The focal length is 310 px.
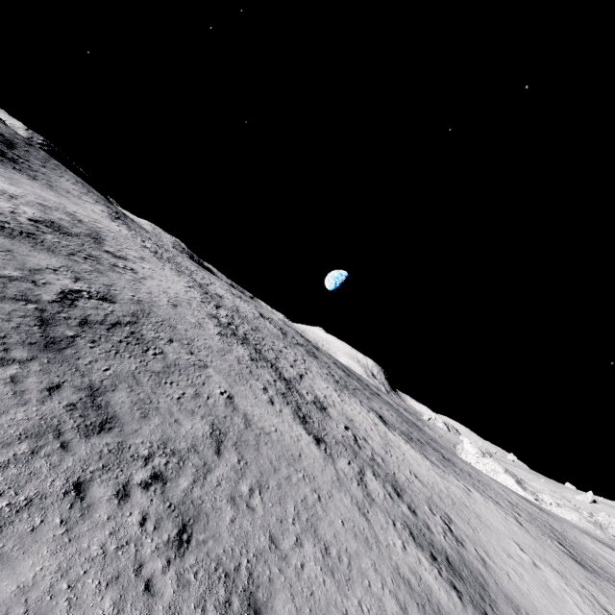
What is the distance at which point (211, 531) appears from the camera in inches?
340

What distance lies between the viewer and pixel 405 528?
15.4 metres

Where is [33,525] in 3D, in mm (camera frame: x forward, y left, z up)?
(6230, 5559, -4410)

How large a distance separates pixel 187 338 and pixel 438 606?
1827 centimetres

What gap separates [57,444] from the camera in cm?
805

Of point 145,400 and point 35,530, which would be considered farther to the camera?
point 145,400

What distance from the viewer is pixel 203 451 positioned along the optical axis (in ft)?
37.4

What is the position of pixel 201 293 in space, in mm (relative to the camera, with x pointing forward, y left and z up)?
(39594, 13672, 1794)

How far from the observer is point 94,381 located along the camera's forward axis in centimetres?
1106

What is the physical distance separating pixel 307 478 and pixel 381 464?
31.4ft

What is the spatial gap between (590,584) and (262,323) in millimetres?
44216

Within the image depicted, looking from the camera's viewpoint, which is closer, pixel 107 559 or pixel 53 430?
pixel 107 559

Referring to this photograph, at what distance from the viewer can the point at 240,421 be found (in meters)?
15.1

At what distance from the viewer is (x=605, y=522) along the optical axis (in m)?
58.3

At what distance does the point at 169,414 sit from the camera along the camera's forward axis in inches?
475

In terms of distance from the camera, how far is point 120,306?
1836cm

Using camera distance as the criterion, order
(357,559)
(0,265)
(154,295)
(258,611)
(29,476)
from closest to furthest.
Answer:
(29,476) < (258,611) < (357,559) < (0,265) < (154,295)

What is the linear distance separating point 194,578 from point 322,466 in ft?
31.6

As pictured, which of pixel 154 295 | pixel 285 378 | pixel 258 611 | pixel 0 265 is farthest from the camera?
pixel 285 378

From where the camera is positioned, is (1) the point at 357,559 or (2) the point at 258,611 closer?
(2) the point at 258,611

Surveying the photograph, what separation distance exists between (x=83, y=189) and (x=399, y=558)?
79.8 metres

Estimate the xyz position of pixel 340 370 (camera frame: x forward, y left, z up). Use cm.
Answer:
(6756, -728, -1383)

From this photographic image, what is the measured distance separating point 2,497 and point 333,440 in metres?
16.9
